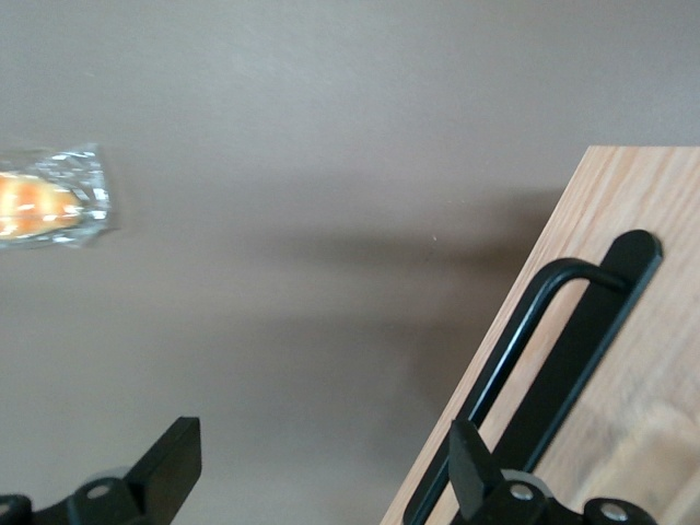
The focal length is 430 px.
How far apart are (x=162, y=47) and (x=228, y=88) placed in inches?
2.56

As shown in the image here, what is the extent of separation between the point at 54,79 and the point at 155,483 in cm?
41.2

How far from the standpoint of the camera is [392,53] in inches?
15.04

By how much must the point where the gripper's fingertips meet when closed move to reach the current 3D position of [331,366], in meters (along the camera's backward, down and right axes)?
(-0.304, 0.056, -0.011)

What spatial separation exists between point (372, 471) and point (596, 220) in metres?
0.409

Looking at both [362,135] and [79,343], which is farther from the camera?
[79,343]

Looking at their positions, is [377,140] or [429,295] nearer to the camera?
[377,140]

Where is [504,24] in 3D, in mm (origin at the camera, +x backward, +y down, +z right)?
(-378, -219, 136)

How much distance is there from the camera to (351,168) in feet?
1.343

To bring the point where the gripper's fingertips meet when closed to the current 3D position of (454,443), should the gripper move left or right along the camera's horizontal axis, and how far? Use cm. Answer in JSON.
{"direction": "right", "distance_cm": 4.5}

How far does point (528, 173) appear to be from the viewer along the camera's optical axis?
41.5cm

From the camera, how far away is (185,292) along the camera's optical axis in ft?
1.438

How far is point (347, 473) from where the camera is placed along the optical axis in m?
0.509

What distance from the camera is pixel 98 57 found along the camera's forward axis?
376 millimetres

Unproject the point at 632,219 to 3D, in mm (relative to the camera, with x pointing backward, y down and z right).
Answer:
(-202, -24, 134)

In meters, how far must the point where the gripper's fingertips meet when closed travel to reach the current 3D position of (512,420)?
0.105

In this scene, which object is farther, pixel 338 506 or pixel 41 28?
pixel 338 506

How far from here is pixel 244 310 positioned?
44.6 centimetres

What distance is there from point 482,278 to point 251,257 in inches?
9.48

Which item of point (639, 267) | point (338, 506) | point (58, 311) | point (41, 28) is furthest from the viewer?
point (338, 506)

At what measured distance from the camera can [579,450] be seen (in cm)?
18.2

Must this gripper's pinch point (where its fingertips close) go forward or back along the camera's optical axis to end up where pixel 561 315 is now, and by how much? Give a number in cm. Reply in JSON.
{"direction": "forward", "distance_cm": 5.0}

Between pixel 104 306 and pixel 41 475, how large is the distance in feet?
0.766

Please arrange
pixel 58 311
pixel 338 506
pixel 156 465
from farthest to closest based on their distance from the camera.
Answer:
pixel 338 506 → pixel 58 311 → pixel 156 465

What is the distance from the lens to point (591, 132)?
40.6 centimetres

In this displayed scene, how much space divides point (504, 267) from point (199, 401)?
365 millimetres

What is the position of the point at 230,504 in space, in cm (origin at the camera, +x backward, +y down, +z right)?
(-51.6, 28.9, -15.1)
